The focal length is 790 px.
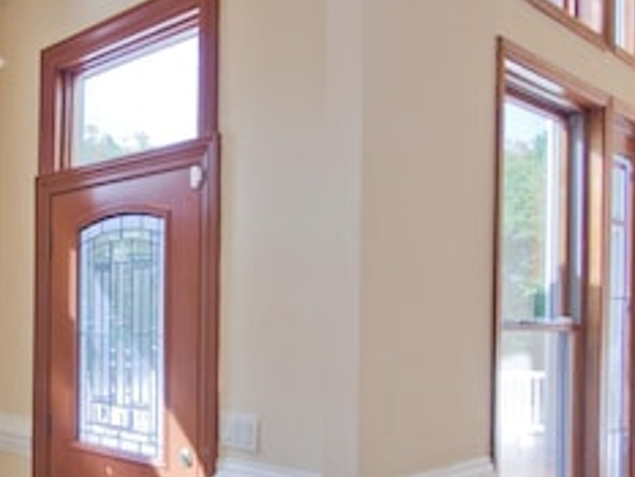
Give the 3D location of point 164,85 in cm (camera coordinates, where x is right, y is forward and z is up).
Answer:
(-61, 316, 60)

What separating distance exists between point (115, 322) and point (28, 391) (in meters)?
0.67

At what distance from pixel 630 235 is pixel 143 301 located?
2.31 metres

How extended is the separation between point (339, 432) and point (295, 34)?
1.27m

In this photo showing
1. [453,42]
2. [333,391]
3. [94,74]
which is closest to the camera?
[333,391]

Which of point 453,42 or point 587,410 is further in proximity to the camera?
point 587,410

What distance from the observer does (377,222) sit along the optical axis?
2.41 meters

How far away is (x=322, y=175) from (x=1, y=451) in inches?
84.3

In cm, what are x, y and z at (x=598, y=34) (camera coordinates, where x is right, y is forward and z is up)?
(105, 372, 80)

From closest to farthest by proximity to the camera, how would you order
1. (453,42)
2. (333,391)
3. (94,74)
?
(333,391)
(453,42)
(94,74)

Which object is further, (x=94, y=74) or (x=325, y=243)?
(x=94, y=74)

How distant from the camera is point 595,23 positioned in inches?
149

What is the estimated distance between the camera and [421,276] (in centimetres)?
260

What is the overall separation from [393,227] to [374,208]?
0.36 feet

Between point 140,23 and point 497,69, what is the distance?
131 centimetres

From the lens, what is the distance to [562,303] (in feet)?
12.1

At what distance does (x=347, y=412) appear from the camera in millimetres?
2298

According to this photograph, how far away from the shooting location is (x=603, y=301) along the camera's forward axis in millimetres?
3681

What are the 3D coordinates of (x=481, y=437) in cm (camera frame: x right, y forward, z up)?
(52, 288, -68)

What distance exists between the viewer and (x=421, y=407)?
2563 millimetres

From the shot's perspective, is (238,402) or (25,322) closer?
(238,402)

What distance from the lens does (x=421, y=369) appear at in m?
2.57

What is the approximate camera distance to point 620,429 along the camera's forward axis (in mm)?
3960
